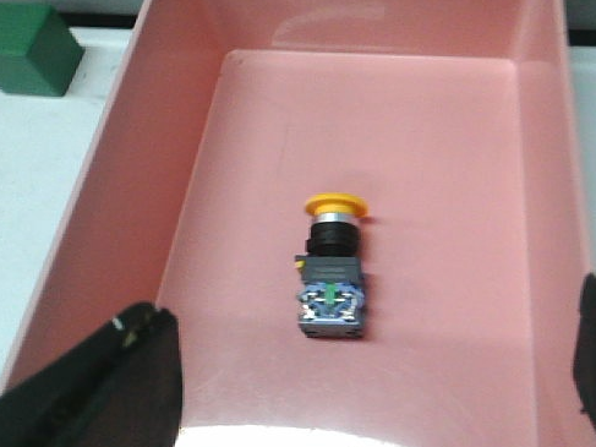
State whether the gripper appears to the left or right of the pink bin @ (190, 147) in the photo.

right

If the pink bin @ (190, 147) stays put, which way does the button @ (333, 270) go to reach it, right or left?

left

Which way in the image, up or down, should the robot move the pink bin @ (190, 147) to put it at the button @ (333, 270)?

down

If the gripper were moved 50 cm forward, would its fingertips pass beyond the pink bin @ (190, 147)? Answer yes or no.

yes

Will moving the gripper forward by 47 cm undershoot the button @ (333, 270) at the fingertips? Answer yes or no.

no

